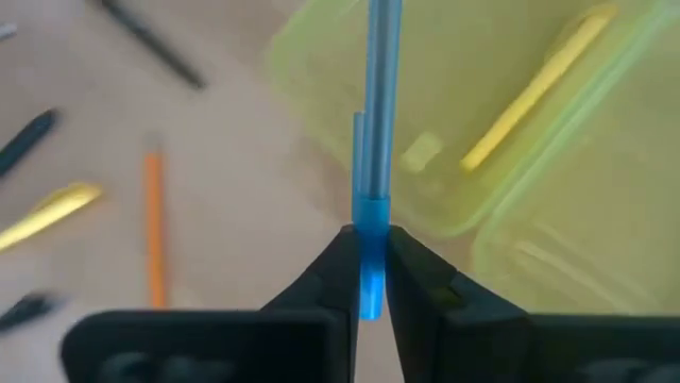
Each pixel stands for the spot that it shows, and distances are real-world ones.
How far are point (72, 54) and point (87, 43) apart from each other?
0.01 meters

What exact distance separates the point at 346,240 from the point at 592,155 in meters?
0.19

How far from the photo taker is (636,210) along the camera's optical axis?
0.20 meters

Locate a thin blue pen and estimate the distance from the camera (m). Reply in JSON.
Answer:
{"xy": [374, 127], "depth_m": 0.091}

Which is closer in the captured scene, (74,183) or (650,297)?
(650,297)

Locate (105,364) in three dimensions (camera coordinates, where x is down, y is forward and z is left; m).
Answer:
(0.018, 0.035, 0.024)

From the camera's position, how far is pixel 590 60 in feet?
0.68

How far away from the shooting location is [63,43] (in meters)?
0.25

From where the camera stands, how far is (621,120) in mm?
203

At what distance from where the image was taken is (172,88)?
0.24 meters

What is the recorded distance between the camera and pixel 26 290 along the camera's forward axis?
224mm

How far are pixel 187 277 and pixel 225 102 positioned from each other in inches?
4.57

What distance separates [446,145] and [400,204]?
0.05 metres

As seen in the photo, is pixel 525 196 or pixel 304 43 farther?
pixel 304 43

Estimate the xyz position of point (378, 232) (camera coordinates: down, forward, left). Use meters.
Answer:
(0.012, 0.096, -0.011)

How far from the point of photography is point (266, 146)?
0.22 metres

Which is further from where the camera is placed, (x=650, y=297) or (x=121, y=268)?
(x=121, y=268)

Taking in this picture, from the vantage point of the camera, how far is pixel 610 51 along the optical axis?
20.6 centimetres
